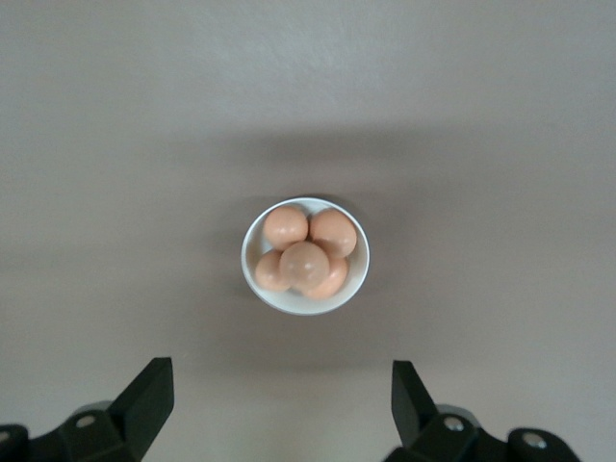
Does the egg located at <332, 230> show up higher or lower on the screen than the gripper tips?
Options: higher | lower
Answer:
higher
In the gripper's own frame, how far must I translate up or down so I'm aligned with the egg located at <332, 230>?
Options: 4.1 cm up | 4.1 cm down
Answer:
4.1 cm up
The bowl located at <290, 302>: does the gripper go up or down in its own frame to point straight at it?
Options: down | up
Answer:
down
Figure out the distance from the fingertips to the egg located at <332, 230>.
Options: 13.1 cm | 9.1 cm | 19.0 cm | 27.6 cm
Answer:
19.0 cm
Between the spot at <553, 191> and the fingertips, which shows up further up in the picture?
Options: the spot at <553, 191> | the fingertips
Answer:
the spot at <553, 191>
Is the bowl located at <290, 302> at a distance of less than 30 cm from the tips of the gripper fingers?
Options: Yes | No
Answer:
Yes
